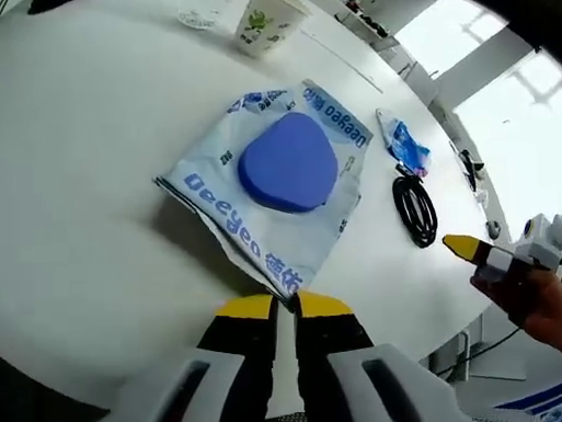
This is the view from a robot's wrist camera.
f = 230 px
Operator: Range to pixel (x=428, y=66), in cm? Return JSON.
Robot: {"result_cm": 251.1}
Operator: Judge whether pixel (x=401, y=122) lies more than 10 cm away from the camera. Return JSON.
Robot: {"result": true}
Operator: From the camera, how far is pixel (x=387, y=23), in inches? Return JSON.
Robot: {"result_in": 127.4}
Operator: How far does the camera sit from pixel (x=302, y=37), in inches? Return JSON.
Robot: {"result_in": 13.8}
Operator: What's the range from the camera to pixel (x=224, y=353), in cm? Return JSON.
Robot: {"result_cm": 6.3}
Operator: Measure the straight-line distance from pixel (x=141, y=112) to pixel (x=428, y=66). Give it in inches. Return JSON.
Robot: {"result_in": 157.2}
